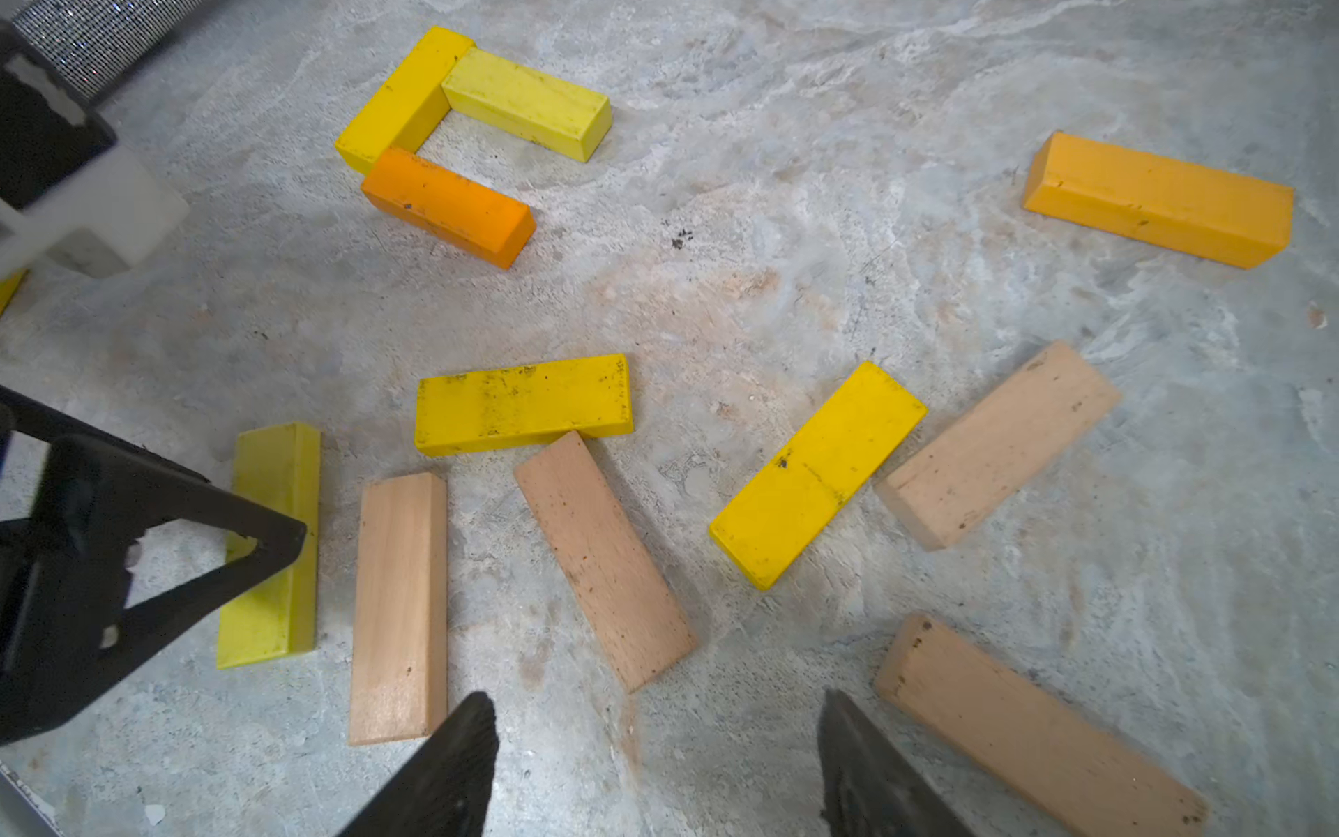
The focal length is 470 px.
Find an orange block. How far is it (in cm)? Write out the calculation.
Position in the image: (485, 222)
Opposite edges: (434, 234), (462, 177)
Span in the image = √((462 − 434)² + (234 − 177)²) = 64 px
Physical span ≈ 3.1 cm
Depth = focal length × physical span / span in the image = 470 × 3.1 / 64 = 22.8 cm
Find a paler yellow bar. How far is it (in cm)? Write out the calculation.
Position in the image: (499, 408)
Opposite edges: (416, 418), (629, 392)
Span in the image = √((629 − 416)² + (418 − 392)²) = 215 px
Physical span ≈ 9.2 cm
Depth = focal length × physical span / span in the image = 470 × 9.2 / 215 = 20.1 cm
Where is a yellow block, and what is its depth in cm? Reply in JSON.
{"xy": [1104, 187], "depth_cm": 20.1}
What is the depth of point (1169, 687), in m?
0.160
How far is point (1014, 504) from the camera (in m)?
0.182
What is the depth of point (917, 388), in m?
0.198
